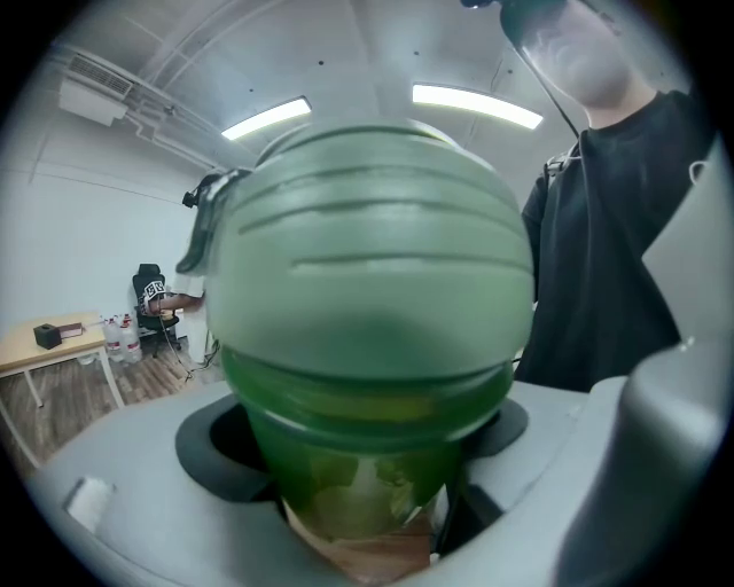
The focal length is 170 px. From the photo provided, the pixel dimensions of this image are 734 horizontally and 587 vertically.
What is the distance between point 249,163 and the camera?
2.72 m

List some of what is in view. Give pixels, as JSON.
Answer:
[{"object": "translucent green travel cup", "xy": [356, 470]}]
